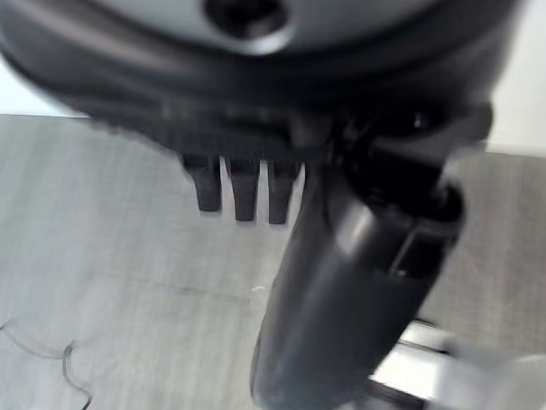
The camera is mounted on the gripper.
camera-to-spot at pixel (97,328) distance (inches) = 24.7
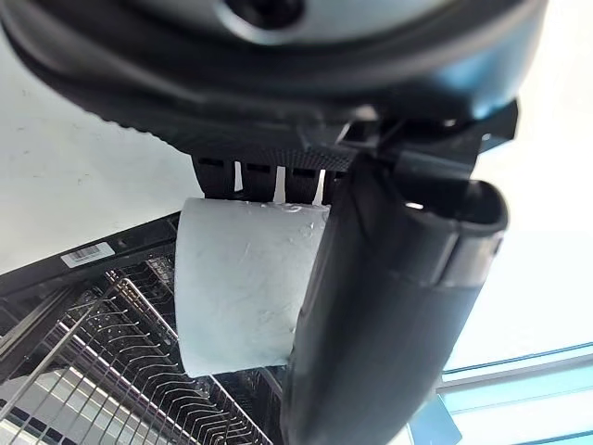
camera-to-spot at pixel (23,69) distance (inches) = 6.3
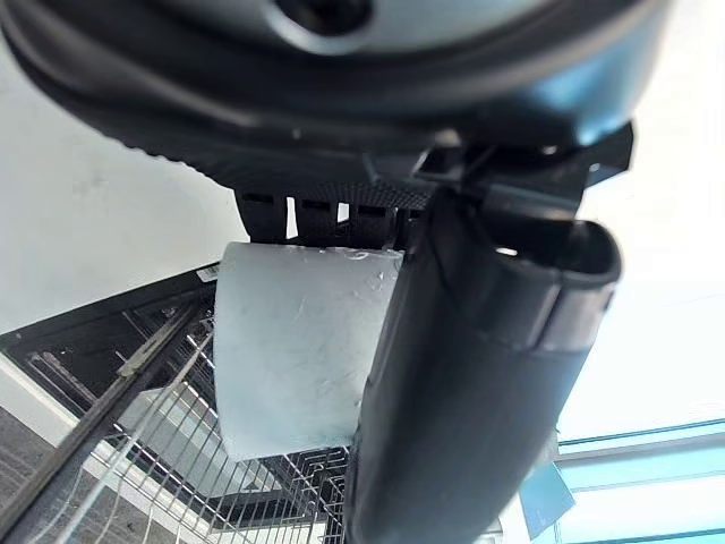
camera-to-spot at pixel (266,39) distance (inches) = 1.6
